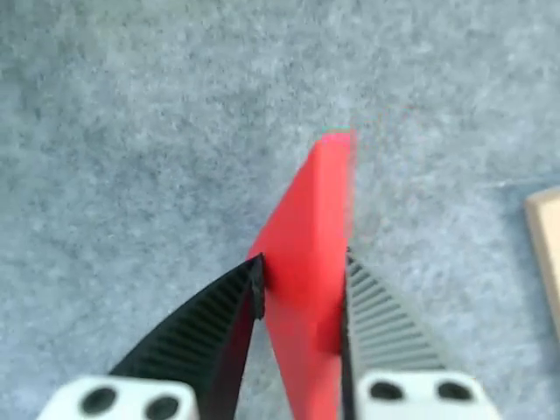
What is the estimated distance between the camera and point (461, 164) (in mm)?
112

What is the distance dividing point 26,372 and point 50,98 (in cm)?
10.3

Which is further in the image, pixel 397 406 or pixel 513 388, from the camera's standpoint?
pixel 513 388

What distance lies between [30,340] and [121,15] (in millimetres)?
116

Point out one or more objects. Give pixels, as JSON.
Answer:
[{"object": "red triangle", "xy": [306, 288]}]

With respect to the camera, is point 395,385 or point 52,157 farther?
point 52,157

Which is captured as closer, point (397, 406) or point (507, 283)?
point (397, 406)

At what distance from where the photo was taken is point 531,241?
0.386 ft

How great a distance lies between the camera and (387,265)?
12.3 centimetres

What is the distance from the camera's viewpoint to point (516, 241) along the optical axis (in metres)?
0.118

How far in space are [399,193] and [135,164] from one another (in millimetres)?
79

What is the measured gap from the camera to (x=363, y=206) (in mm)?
118

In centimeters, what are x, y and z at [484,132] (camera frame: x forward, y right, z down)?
(10.9, 5.6, -2.2)

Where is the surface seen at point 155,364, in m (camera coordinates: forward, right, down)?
(0.084, -0.026, 0.032)

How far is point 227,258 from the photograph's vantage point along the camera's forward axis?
0.415ft

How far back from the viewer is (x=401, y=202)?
0.384 ft

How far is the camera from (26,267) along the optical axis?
0.133 m

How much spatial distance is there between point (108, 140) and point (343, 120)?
0.069 m
